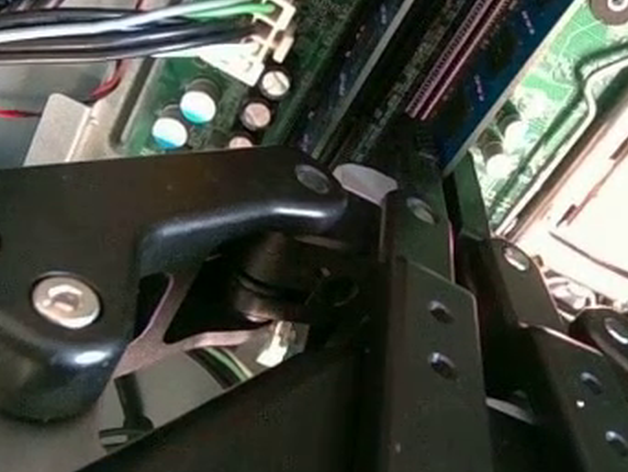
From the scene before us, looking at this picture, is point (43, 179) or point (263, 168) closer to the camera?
point (43, 179)

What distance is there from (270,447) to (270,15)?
8.9 centimetres

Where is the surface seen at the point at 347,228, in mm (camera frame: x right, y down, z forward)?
(6, -1, 119)

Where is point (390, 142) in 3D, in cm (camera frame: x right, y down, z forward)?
(1.6, -1.9, 15.0)

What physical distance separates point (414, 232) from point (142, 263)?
0.156 ft

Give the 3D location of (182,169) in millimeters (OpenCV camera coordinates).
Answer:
(-18, -9, 104)

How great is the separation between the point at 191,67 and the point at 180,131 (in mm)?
15

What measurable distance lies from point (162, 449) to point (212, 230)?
0.114 ft

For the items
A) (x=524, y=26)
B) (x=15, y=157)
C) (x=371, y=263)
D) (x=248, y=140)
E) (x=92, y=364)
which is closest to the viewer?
(x=92, y=364)

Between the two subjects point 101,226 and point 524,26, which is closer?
point 101,226

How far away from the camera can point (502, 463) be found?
8.6cm

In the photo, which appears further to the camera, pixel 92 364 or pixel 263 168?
pixel 263 168

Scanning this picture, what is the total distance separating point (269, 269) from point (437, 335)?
0.03 meters

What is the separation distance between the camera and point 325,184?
118mm

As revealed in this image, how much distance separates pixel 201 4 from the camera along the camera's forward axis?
0.410 feet

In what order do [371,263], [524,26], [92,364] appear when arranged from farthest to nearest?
[524,26] > [371,263] > [92,364]

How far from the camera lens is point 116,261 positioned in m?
0.08

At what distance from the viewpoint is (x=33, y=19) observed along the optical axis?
0.11 meters

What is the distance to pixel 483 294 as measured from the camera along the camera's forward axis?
0.394 feet

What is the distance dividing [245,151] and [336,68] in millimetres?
48

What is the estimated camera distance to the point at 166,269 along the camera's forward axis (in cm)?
9.5

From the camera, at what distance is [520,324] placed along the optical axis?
10.8cm

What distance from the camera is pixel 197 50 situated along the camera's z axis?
12.8cm
